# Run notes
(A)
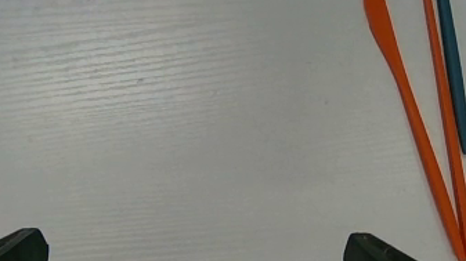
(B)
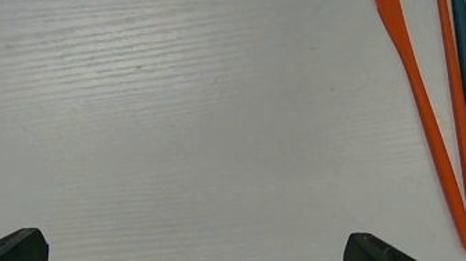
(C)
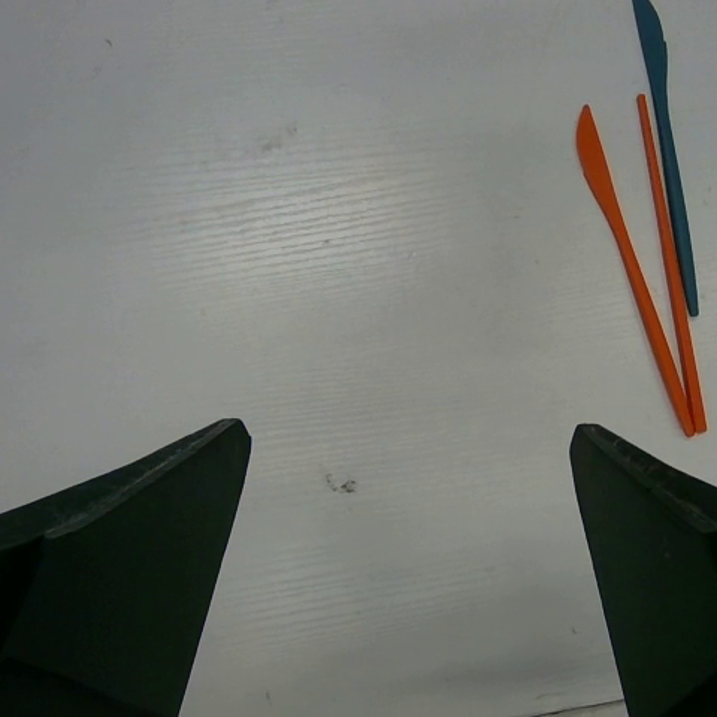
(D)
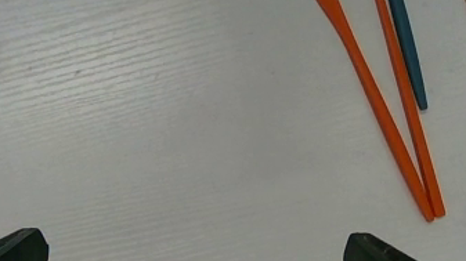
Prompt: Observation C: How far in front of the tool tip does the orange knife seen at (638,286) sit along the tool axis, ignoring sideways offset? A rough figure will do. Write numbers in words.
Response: Fifteen centimetres

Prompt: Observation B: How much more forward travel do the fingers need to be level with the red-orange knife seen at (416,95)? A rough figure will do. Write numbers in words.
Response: Fifteen centimetres

